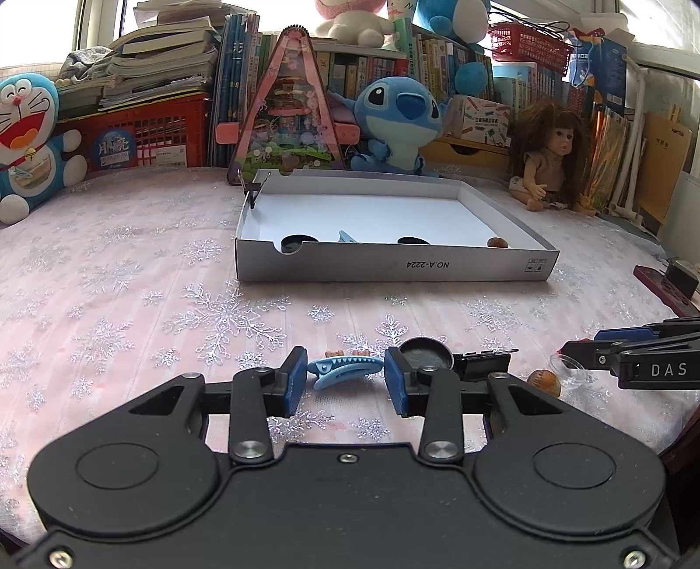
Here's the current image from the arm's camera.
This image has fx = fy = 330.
How far into the scene is the blue shark-shaped hair clip at (346, 368), counting from the camera (mm)? A rough figure will do. Say it as you would aloud.
One hundred fifty-two millimetres.
Depth estimate for the surface at (357, 353), please. Report lengths in mm. A rough figure will do. Say it as you would aloud.
One hundred eighty-nine millimetres.
Work out how far the black binder clip at (486, 365) is from the camera's viewpoint. Report lengths in mm. A rough figure will do. Say it as you would aloud.
One hundred seventy-one millimetres.
Distance from the surface at (458, 55) to the surface at (553, 234) (mm)? A rough figure will do. Say it as you would aloud.
Four hundred forty-five millimetres.
Please report the distance between the lens and the surface at (225, 217). Report lengths in mm. A rough figure will do. Say it as you would aloud.
Three hundred thirty-four millimetres.
